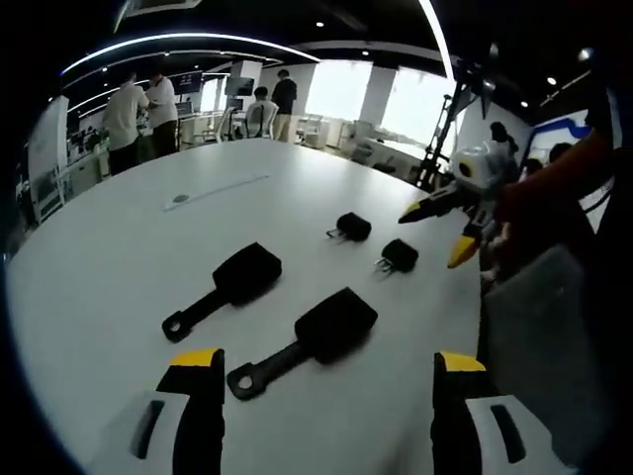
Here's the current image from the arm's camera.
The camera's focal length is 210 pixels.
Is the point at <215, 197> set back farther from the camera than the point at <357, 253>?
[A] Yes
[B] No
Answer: A
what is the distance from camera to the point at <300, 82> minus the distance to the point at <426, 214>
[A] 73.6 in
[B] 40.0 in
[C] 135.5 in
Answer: C
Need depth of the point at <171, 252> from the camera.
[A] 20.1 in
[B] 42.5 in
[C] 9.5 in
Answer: C
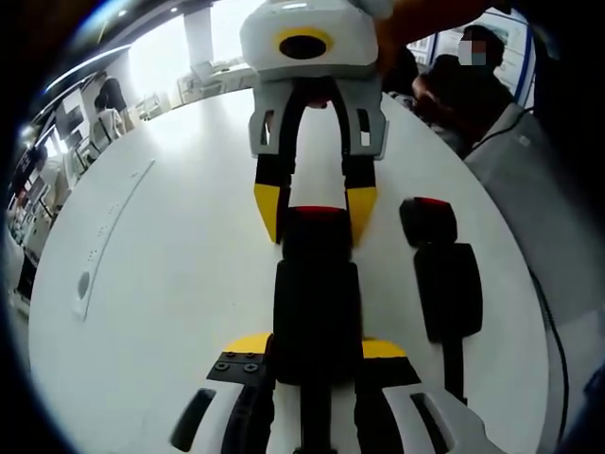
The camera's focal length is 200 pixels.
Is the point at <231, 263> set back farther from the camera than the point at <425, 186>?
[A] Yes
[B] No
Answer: B
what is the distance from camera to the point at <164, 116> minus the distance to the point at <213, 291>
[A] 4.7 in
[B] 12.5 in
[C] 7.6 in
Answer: B
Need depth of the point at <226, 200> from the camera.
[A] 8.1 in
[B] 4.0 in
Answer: A
